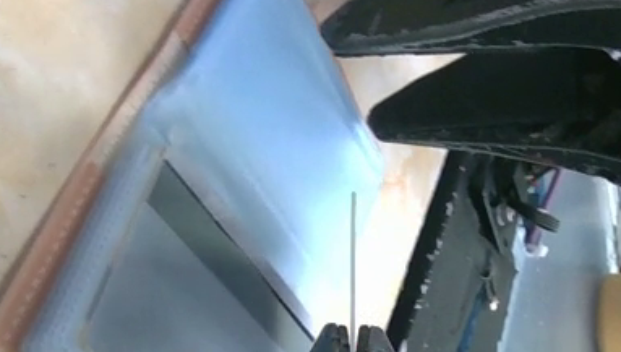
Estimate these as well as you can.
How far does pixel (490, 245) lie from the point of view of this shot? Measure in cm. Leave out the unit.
41.0

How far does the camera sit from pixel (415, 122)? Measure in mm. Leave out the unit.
236

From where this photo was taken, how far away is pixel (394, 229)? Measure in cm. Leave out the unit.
30.5

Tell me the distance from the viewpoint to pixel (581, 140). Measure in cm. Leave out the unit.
21.5

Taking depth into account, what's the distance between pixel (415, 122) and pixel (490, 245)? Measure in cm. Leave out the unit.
19.7

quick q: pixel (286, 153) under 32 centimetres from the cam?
yes

